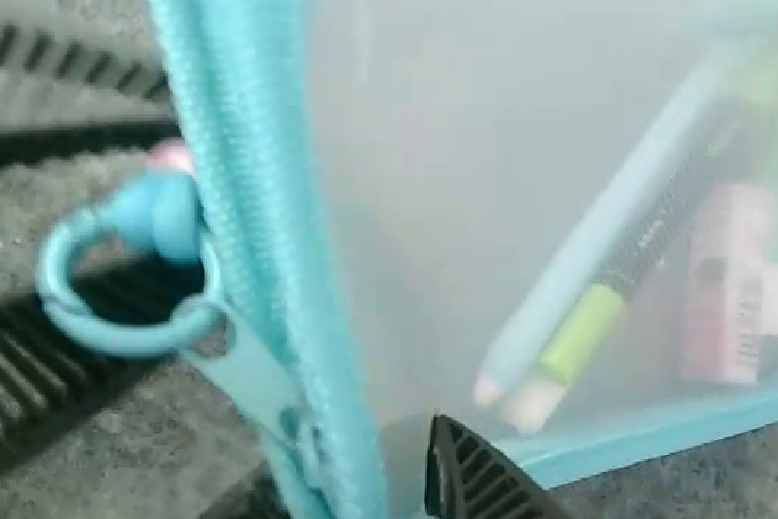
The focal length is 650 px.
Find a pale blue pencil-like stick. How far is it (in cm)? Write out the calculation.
Pixel: (659, 152)
Opposite edges: (477, 401), (735, 47)
Span in pixels = √((735 − 477)² + (401 − 47)²) = 438 px
Actual span ≈ 12.7 cm
Distance from the camera = focal length × actual span ÷ span in pixels = 650 × 12.7 ÷ 438 = 18.8 cm
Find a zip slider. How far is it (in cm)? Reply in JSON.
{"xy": [246, 371], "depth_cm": 8.8}
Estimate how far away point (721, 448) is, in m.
0.211
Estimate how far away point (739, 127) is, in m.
0.188
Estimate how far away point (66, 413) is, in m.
0.105
